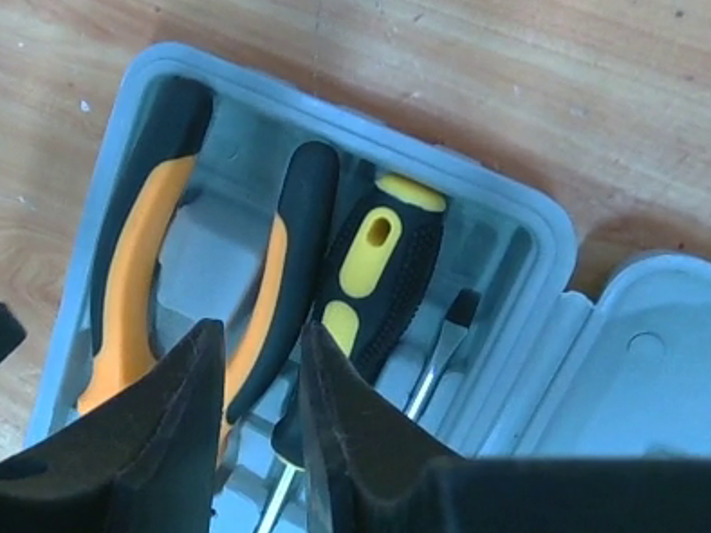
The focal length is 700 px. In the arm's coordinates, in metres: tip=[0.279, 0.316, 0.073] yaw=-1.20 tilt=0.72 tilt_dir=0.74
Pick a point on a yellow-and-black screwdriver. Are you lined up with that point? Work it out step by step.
Yellow-and-black screwdriver: at (381, 253)
Going straight down, the gripper lands at: (299, 304)
Gap right in the picture ~ 0.021 m
Gap up in the picture ~ 0.014 m
Picture right, in the arm's axes = (cos(yaw), sin(yaw)) = (cos(-1.20), sin(-1.20)) = (0.362, -0.932)
Picture up, in the arm's axes = (-sin(yaw), cos(yaw)) = (0.932, 0.362)
Move = gap right * picture right + gap up * picture up = 0.021 * (0.362, -0.932) + 0.014 * (0.932, 0.362) = (0.021, -0.015) m
Target = tip + move = (0.279, 0.316) + (0.021, -0.015) = (0.300, 0.301) m
Length of the move = sqrt(0.021**2 + (-0.015)**2) = 0.026 m
Lined up (within 0.02 m)? 0.026 >= 0.02, so no
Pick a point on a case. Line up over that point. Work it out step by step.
Case: at (690, 360)
Going straight down, the gripper lands at: (299, 304)
Gap right in the picture ~ 0.094 m
Gap up in the picture ~ -0.013 m
Picture right, in the arm's axes = (cos(yaw), sin(yaw)) = (cos(-1.20), sin(-1.20)) = (0.362, -0.932)
Picture up, in the arm's axes = (-sin(yaw), cos(yaw)) = (0.932, 0.362)
Move = gap right * picture right + gap up * picture up = 0.094 * (0.362, -0.932) + (-0.013) * (0.932, 0.362) = (0.022, -0.092) m
Target = tip + move = (0.279, 0.316) + (0.022, -0.092) = (0.301, 0.224) m
Length of the move = sqrt(0.022**2 + (-0.092)**2) = 0.095 m
Lined up already (within 0.02 m)? 0.095 >= 0.02, so no
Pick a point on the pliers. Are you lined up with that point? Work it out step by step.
Pliers: at (161, 158)
Going straight down, the gripper lands at: (299, 304)
Gap right in the picture ~ -0.033 m
Gap up in the picture ~ 0.036 m
Picture right, in the arm's axes = (cos(yaw), sin(yaw)) = (cos(-1.20), sin(-1.20)) = (0.362, -0.932)
Picture up, in the arm's axes = (-sin(yaw), cos(yaw)) = (0.932, 0.362)
Move = gap right * picture right + gap up * picture up = -0.033 * (0.362, -0.932) + 0.036 * (0.932, 0.362) = (0.022, 0.044) m
Target = tip + move = (0.279, 0.316) + (0.022, 0.044) = (0.301, 0.360) m
Length of the move = sqrt(0.022**2 + 0.044**2) = 0.049 m
Lined up (within 0.02 m)? 0.049 >= 0.02, so no
